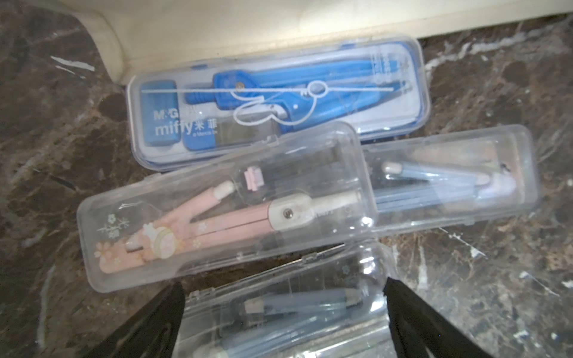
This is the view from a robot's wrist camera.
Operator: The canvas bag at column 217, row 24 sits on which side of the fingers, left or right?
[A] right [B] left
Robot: [B] left
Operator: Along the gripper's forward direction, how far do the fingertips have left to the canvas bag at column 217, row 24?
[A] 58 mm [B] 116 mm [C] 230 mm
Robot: [A] 58 mm
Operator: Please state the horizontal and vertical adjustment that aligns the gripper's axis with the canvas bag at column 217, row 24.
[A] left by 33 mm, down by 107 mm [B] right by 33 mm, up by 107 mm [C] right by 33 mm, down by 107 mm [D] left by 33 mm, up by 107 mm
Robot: [D] left by 33 mm, up by 107 mm
